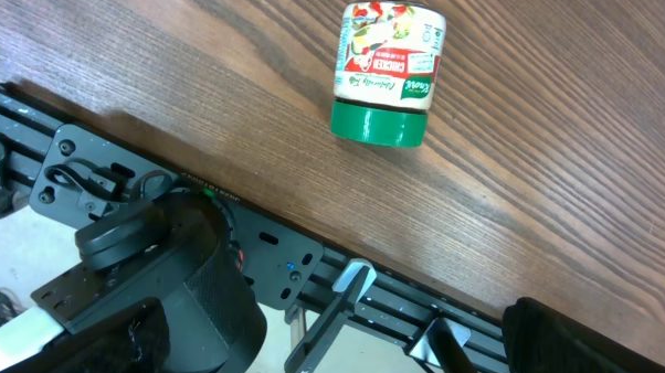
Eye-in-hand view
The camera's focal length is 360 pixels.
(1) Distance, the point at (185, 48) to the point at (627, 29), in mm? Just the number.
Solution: 354
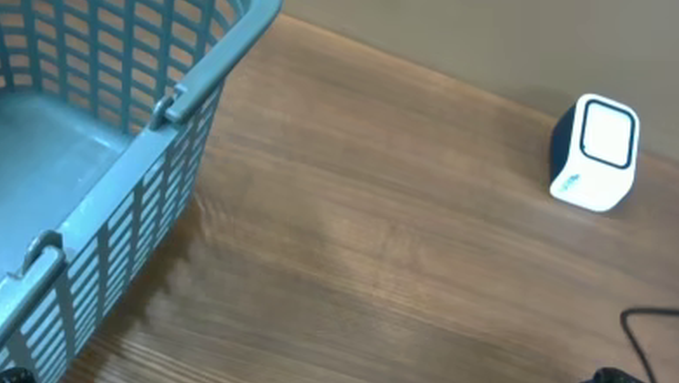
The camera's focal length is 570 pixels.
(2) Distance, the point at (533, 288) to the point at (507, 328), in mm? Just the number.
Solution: 68
